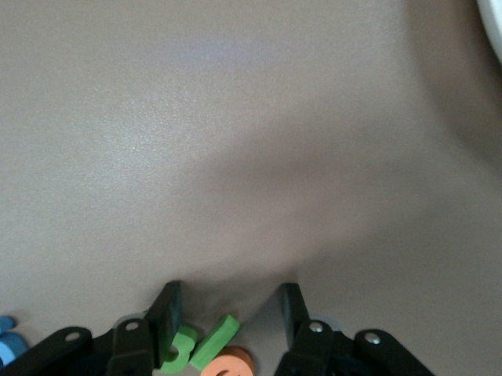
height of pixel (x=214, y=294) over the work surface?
0.0 centimetres
